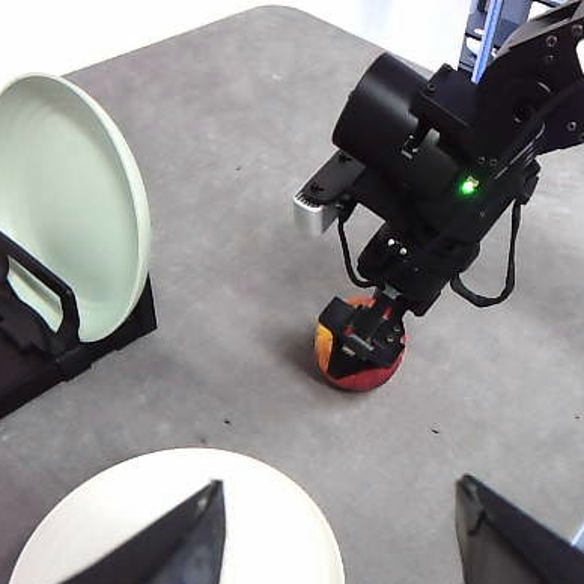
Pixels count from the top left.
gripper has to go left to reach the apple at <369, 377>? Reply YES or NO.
NO.
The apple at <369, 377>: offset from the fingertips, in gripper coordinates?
Right 2.1 centimeters, down 12.7 centimeters, forward 38.3 centimeters.
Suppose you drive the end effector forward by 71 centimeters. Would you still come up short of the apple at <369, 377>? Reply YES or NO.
NO.
